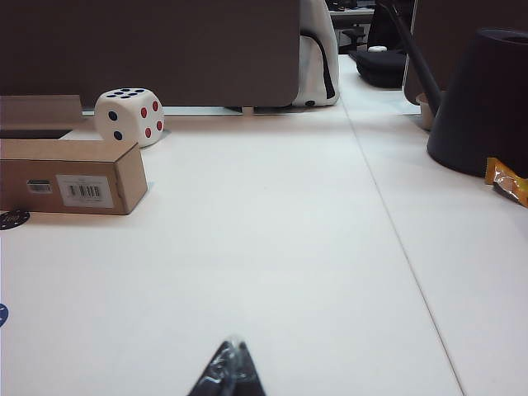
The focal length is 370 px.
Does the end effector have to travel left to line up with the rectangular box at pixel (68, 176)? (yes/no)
Yes
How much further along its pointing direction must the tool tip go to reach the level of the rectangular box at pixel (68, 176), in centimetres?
30.4 centimetres in the pointing direction.
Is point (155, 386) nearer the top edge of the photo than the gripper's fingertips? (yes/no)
No.
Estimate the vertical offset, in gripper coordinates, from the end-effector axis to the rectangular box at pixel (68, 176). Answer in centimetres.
Move 11.9 centimetres down.
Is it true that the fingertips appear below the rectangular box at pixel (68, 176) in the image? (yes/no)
Yes.
